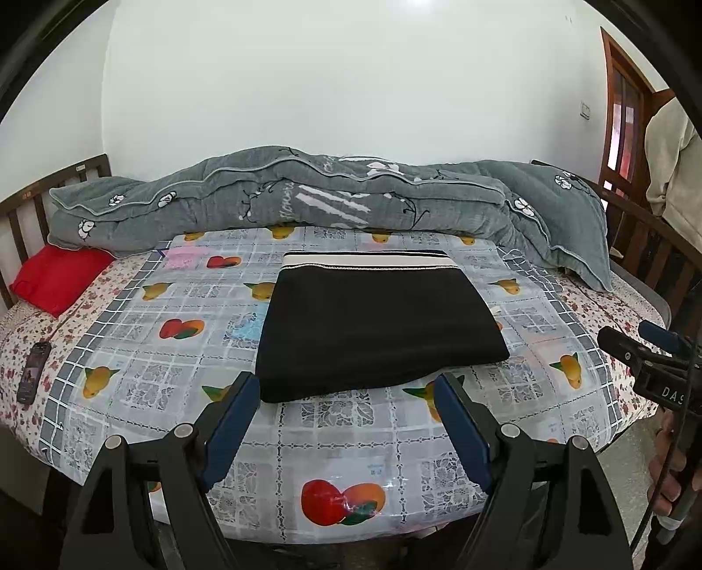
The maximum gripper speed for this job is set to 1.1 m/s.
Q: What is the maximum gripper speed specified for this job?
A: The specified maximum gripper speed is 1.1 m/s.
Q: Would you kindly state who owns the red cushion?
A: The photo does not show who owns the red cushion.
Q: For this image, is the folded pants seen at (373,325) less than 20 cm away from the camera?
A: nope
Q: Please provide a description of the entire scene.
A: A bed with wooden slatted ends stands against a white wall, with a grey quilt bunched along its far side and a fruit-patterned plastic sheet spread over it. A folded black fabric item with a pale band lies in the middle, while a red cushion and a dark remote control rest on the left. Two dark gripper fingers appear in the foreground, and a hand holding another device is visible at the right edge.
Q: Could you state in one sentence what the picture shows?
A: The picture shows a folded black fabric item lying on a bed covered with a fruit-patterned sheet, viewed from behind two dark gripper fingers.
